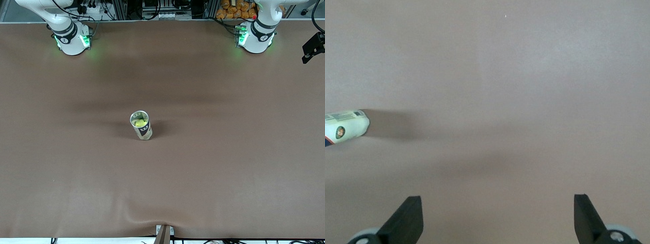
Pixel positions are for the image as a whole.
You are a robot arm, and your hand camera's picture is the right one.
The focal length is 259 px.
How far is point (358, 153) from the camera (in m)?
0.695
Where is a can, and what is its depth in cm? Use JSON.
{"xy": [333, 132], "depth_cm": 55.0}
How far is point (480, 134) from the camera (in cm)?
67.3
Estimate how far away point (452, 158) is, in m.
0.683
